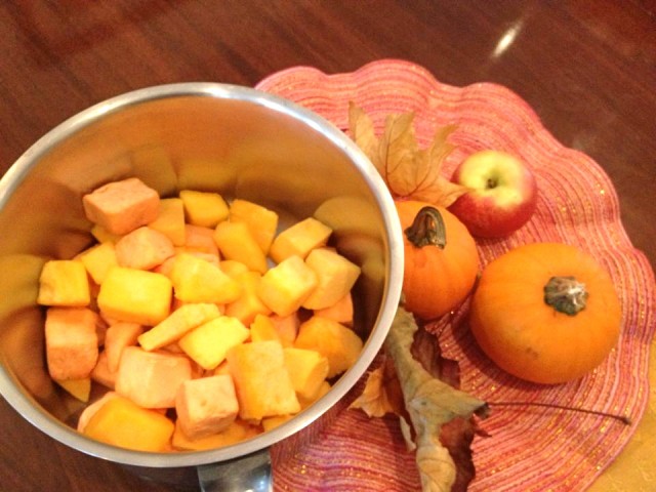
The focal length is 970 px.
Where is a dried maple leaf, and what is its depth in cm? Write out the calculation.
Location: (406, 157)
Opposite edges: (349, 110), (456, 198)
Size in pixels = √((456 − 349)² + (198 − 110)²) = 139 px
Actual size ≈ 11.7 cm
Distance = focal length × actual size ÷ size in pixels = 970 × 11.7 ÷ 139 = 81.6 cm
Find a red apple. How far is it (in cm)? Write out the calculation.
Location: (494, 194)
Opposite edges: (494, 151), (494, 237)
Size in pixels = 237 − 151 = 86 px
Actual size ≈ 7.4 cm
Distance = focal length × actual size ÷ size in pixels = 970 × 7.4 ÷ 86 = 83.5 cm
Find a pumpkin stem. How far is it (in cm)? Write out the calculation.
Location: (566, 294)
Opposite edges: (544, 286), (585, 302)
Size in pixels = √((585 − 544)² + (302 − 286)²) = 44 px
Actual size ≈ 3.4 cm
Distance = focal length × actual size ÷ size in pixels = 970 × 3.4 ÷ 44 = 75.0 cm
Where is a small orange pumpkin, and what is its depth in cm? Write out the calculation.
Location: (545, 313)
Opposite edges: (472, 299), (619, 326)
Size in pixels = √((619 − 472)² + (326 − 299)²) = 149 px
Actual size ≈ 11.9 cm
Distance = focal length × actual size ÷ size in pixels = 970 × 11.9 ÷ 149 = 77.5 cm
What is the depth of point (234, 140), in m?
0.79
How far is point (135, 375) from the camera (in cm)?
71.1
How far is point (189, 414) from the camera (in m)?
0.68
